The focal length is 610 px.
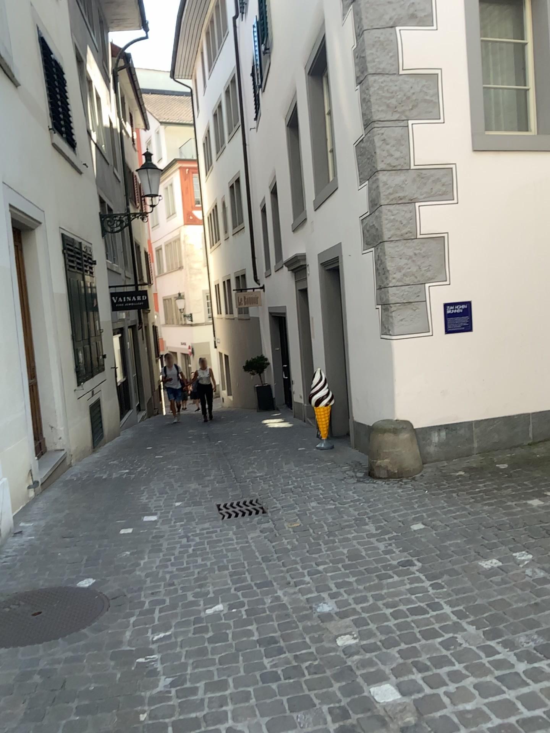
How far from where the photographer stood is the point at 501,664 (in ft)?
7.84

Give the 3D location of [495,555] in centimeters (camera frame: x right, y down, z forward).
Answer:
(122, 106, 340)

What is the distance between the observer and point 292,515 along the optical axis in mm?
4562

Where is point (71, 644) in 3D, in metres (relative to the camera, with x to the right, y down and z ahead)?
(-0.96, 1.32, 2.88)

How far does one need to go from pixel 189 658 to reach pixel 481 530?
2032 millimetres

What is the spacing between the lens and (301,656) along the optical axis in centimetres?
261

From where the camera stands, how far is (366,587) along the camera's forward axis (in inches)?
126

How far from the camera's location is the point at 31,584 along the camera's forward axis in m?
3.62

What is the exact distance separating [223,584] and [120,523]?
1.50 m

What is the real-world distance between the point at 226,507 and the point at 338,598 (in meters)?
1.90

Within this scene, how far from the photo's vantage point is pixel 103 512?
4945mm

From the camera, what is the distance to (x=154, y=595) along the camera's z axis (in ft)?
11.0

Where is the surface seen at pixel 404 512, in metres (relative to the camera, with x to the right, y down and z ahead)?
(0.91, 1.05, 4.33)

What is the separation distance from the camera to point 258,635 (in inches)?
111

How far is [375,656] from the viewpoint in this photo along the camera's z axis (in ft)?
8.38
